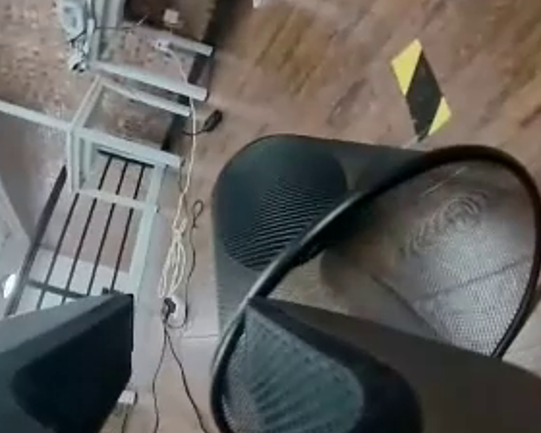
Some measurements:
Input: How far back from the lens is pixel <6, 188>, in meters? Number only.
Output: 3.00
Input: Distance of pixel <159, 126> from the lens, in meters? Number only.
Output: 2.21
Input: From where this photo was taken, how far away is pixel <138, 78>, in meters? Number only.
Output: 1.29
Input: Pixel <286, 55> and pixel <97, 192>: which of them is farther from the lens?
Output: pixel <97, 192>
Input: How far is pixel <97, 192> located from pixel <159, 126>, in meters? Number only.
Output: 0.76
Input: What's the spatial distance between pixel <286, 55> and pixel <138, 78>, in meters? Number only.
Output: 1.00
